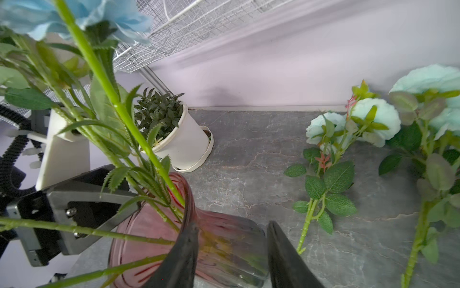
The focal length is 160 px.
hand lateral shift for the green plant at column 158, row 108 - left 18.4cm
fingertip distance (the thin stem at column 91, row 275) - 13.7cm
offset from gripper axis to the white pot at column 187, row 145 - left 12.0cm and down 11.8cm
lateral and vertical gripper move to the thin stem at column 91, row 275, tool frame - left 11.8cm and down 6.8cm
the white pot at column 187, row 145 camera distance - 43.9cm
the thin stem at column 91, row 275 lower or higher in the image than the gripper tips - lower
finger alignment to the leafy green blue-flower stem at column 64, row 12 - left 7.3cm and up 10.3cm
